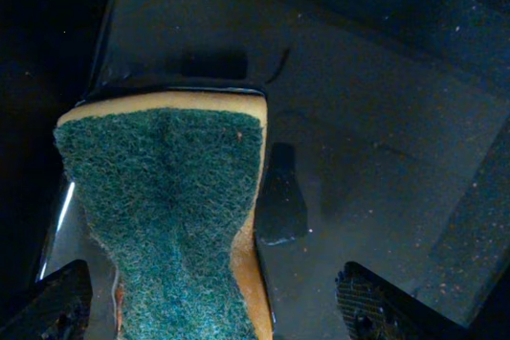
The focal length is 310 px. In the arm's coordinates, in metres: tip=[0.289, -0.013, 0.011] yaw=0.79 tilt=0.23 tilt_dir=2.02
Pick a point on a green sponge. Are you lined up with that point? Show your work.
Green sponge: pixel (165, 215)
Spot straight below the gripper: (211, 278)
Offset right in the image ≈ -0.013 m
Offset up in the image ≈ 0.022 m
Image right, in the arm's axes = (cos(yaw), sin(yaw)) = (cos(0.79), sin(0.79)) = (0.704, 0.710)
Image up, in the arm's axes = (-sin(yaw), cos(yaw)) = (-0.710, 0.704)
Move = offset right × image right + offset up × image up = -0.013 × (0.704, 0.710) + 0.022 × (-0.710, 0.704) = (-0.025, 0.006) m
New position = tip + move = (0.289, -0.013) + (-0.025, 0.006) = (0.264, -0.007) m
Distance to move = √((-0.025)² + 0.006²) = 0.026 m
Lined up (within 0.02 m)? 0.026 ≥ 0.02, so no
